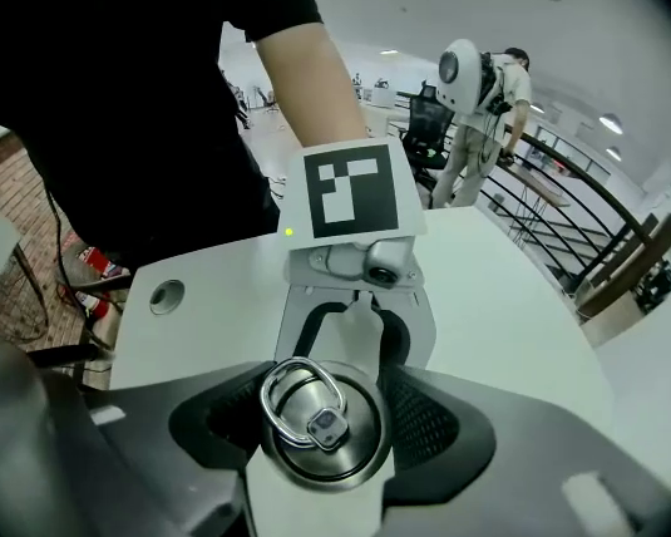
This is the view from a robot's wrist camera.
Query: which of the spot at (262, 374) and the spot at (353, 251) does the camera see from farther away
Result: Probably the spot at (353, 251).
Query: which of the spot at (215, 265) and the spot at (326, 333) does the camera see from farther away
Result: Probably the spot at (215, 265).
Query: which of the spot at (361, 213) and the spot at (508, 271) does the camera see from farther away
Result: Probably the spot at (508, 271).
